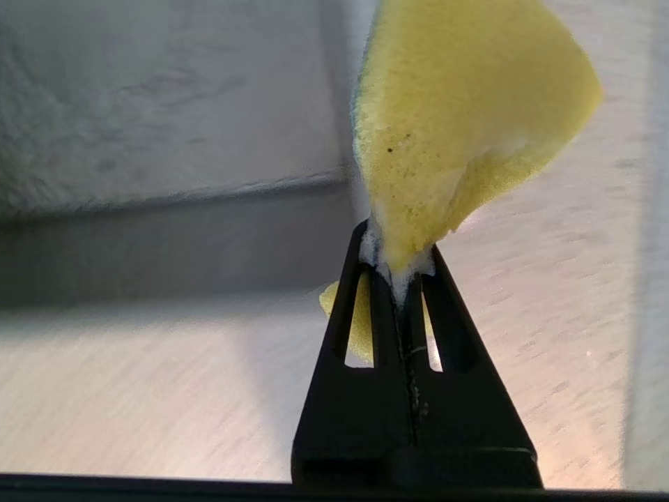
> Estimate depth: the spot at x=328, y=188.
36.4 cm
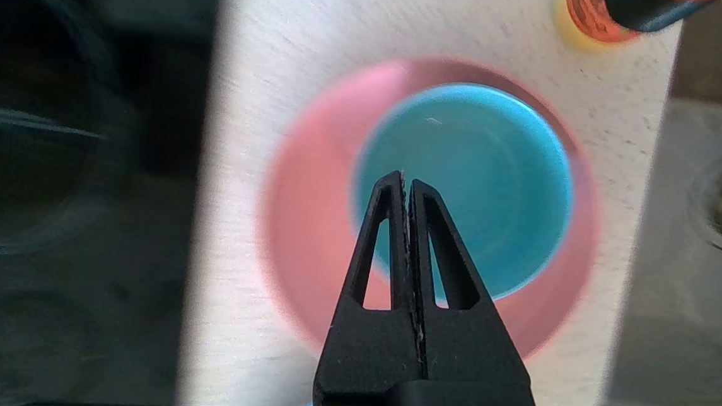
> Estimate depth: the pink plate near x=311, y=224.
24.6 cm
